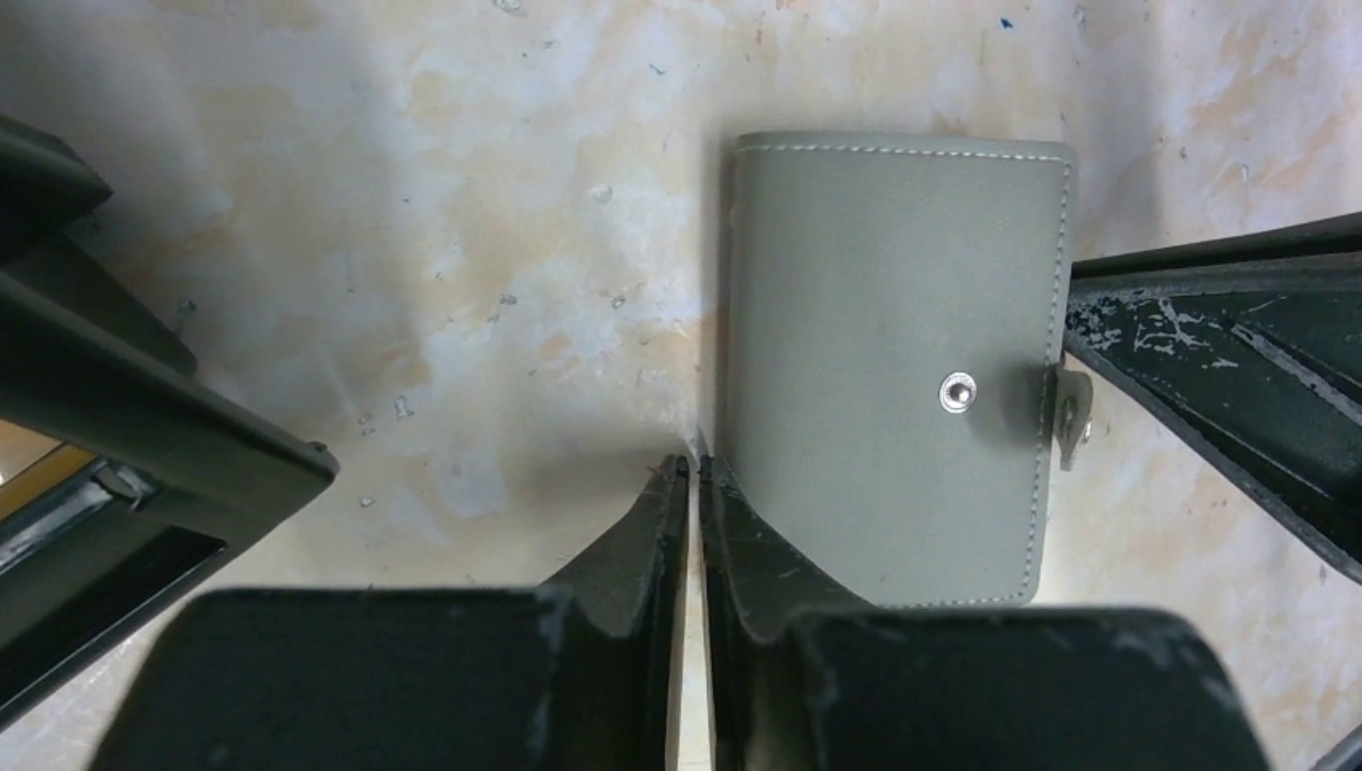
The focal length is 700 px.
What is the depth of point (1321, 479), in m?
0.136
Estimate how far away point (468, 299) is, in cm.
13.2
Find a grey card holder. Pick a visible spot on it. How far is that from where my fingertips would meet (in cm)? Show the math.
Where the fingertips would meet: pixel (692, 475), depth ≈ 14.9 cm
Grey card holder: pixel (900, 273), depth ≈ 14.1 cm
Forward = object depth − fingertip depth = 14.1 − 14.9 = -0.8 cm
Right of the fingertips ≈ 4.2 cm
Down from the fingertips ≈ -4.2 cm
Total distance = √(forward² + right² + down²) = √((-0.8)² + 4.2² + (-4.2)²) = 6.0 cm
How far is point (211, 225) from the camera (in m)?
0.115
